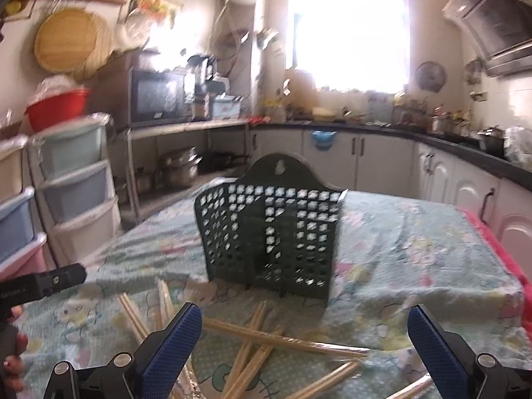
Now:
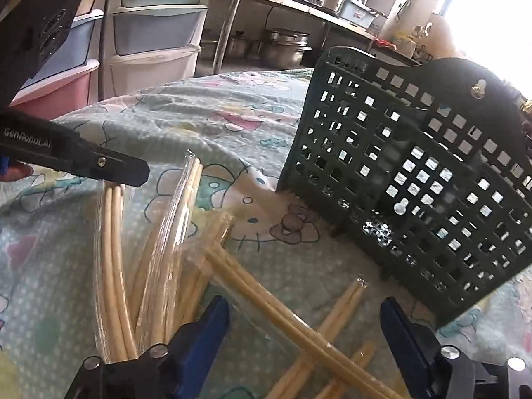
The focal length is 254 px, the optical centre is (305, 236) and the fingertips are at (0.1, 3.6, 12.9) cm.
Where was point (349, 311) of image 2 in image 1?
[261, 316]
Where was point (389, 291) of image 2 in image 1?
[286, 300]
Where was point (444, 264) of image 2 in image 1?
[313, 272]
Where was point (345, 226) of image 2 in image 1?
[249, 281]
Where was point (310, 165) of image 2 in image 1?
[217, 259]
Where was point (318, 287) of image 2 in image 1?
[244, 313]
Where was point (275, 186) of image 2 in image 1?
[207, 278]
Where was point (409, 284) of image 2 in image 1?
[296, 291]
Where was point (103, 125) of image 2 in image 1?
[96, 282]
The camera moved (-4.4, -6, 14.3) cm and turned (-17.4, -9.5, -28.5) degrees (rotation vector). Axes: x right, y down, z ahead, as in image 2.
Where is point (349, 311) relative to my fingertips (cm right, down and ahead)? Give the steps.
In image 1: (261, 316)
Lens distortion: small
Without the rotation = (261, 316) rotated by (17.4, 9.5, 28.5) degrees = (290, 220)
Parallax in y = 220 − 311 = -91 px
Pixels from centre = 220 − 236 = -16 px
Depth = (focal length × move down − pixels from centre × move ahead) ÷ parallax = (254 × (-6) − (-16) × 14.3) ÷ (-91) = (-1524 − (-228.8)) ÷ (-91) = -1295.2 ÷ (-91) = 14.2 cm
Right of the camera ≈ 2.6 cm
Down from the camera ≈ 4.3 cm
From the fingertips = (right, down, depth) − fingertips = (2.6, 4.3, 14.2) − (0.1, 3.6, 12.9) = (2.5, 0.7, 1.3) cm
Between the fingers? maybe
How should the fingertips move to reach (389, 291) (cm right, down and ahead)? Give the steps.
In image 1: (286, 300)
Lens distortion: small
Without the rotation = (286, 300) rotated by (17.4, 9.5, 28.5) degrees = (318, 218)
Parallax in y = 218 − 291 = -73 px
Pixels from centre = 218 − 236 = -18 px
Depth = (focal length × move down − pixels from centre × move ahead) ÷ parallax = (254 × (-6) − (-18) × 14.3) ÷ (-73) = (-1524 − (-257.4)) ÷ (-73) = -1266.6 ÷ (-73) = 17.4 cm
Right of the camera ≈ 6.1 cm
Down from the camera ≈ 4.0 cm
From the fingertips = (right, down, depth) − fingertips = (6.1, 4.0, 17.4) − (0.1, 3.6, 12.9) = (6.0, 0.4, 4.5) cm
Between the fingers? no
